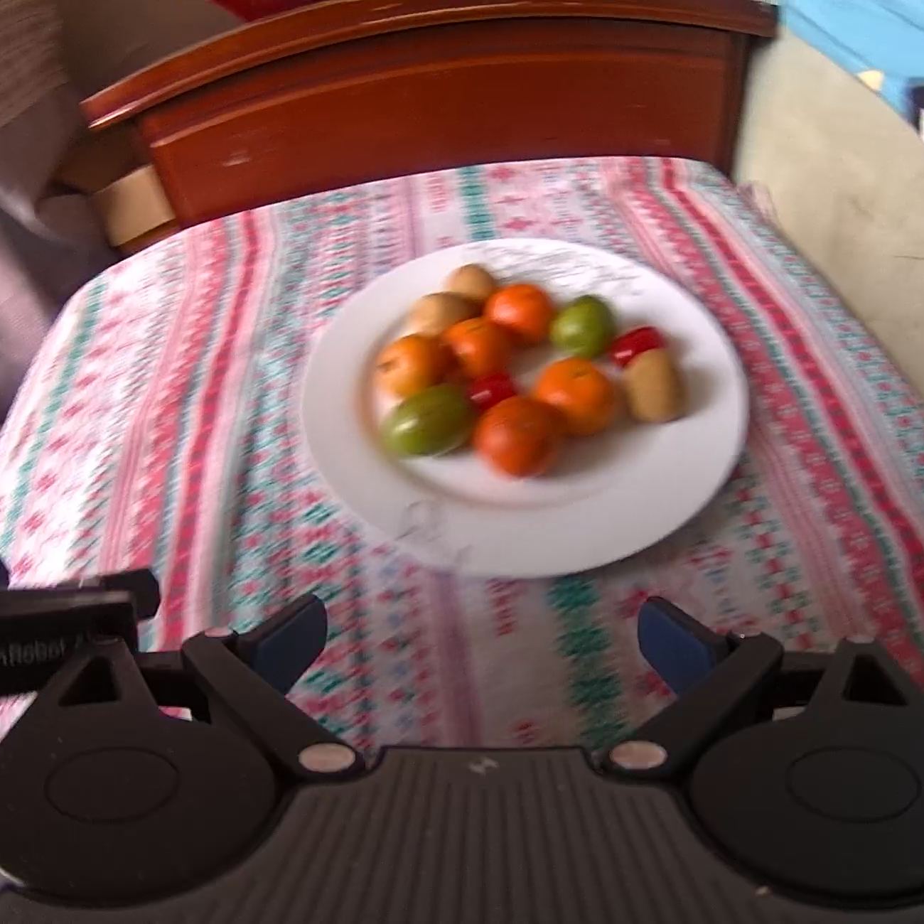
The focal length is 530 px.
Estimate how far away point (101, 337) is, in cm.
31.6
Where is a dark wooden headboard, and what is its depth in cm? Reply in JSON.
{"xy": [329, 94], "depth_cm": 27.6}
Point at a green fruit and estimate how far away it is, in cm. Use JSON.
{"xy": [436, 418], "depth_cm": 20.5}
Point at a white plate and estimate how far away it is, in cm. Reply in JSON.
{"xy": [621, 489], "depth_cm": 20.2}
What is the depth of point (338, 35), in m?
0.233
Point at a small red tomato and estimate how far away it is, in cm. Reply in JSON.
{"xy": [637, 341], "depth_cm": 22.8}
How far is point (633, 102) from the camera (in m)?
0.305
